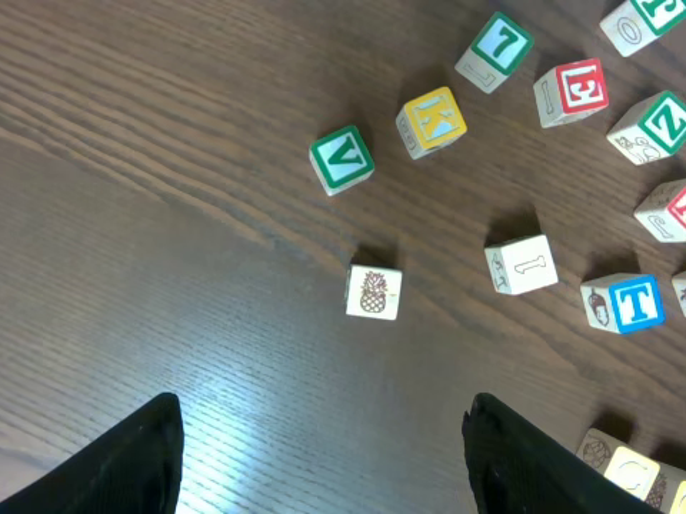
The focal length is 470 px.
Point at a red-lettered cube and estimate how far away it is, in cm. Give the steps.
Location: (569, 90)
Edges: (564, 66), (577, 120)
Apparent size = sqrt((577 - 564)^2 + (120 - 66)^2) = 56 px
Actual size: about 3.4 cm
Depth = focal length * actual size / apparent size = 470 * 3.4 / 56 = 28.5 cm
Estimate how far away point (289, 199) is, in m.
0.30
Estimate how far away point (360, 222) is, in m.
0.31
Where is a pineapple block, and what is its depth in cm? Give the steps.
Location: (372, 287)
Edges: (348, 289), (399, 296)
Apparent size = sqrt((399 - 348)^2 + (296 - 289)^2) = 51 px
Actual size: about 3.1 cm
Depth = focal length * actual size / apparent size = 470 * 3.1 / 51 = 28.6 cm
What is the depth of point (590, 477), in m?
0.06
